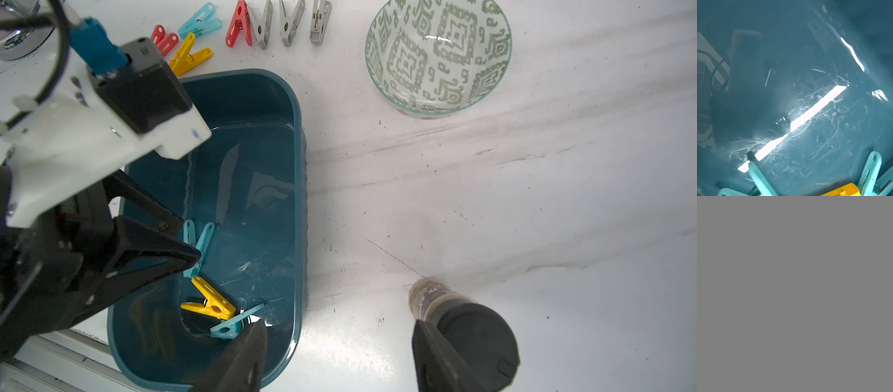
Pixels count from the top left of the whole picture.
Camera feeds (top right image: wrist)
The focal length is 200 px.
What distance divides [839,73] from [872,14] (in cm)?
4.1

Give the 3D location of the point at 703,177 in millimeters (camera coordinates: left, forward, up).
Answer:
(62, 129, -51)

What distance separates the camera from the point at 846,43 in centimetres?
12.7

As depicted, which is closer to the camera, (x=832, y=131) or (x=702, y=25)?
(x=702, y=25)

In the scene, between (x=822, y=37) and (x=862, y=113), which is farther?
(x=862, y=113)

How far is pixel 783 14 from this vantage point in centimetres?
11.3

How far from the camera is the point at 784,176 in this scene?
0.474 ft

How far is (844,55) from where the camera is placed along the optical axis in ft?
0.425

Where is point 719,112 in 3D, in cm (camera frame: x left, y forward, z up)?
(4.7, 12.0, -0.9)

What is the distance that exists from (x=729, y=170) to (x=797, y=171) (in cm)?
5.0

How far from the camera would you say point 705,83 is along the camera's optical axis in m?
0.113

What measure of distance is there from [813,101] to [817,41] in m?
0.037

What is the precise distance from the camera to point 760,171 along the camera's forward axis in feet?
0.451

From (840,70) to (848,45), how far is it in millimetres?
15

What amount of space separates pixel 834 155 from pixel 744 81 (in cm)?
8.6

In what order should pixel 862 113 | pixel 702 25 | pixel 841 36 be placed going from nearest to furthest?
1. pixel 702 25
2. pixel 841 36
3. pixel 862 113

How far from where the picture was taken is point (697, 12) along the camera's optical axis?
0.336 ft

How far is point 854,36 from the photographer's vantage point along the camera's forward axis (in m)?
0.126

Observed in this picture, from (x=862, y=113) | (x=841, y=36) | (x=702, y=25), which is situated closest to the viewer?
(x=702, y=25)

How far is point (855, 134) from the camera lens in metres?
0.150

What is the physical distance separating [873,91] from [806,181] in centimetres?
8.1

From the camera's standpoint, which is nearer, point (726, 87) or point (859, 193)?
point (726, 87)

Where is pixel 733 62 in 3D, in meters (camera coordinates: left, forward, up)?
(0.035, 0.114, 0.019)
